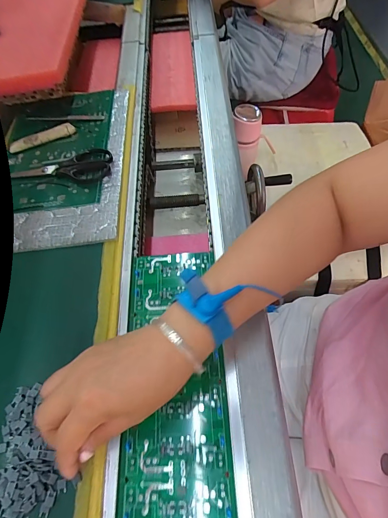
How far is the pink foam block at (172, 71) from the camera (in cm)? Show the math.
Edge pixels: (168, 31), (174, 111)
Actual size across the line of sight ≈ 17.4 cm
Apparent size = sqrt((174 - 168)^2 + (111 - 31)^2) = 80 px
Focal length ≈ 320 px
Depth = focal length * actual size / apparent size = 320 * 17.4 / 80 = 69.6 cm
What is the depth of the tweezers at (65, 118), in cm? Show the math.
Edge pixels: (25, 118), (105, 117)
Actual size across the line of sight ≈ 12.3 cm
Apparent size = sqrt((105 - 25)^2 + (118 - 117)^2) = 80 px
Depth = focal length * actual size / apparent size = 320 * 12.3 / 80 = 49.2 cm
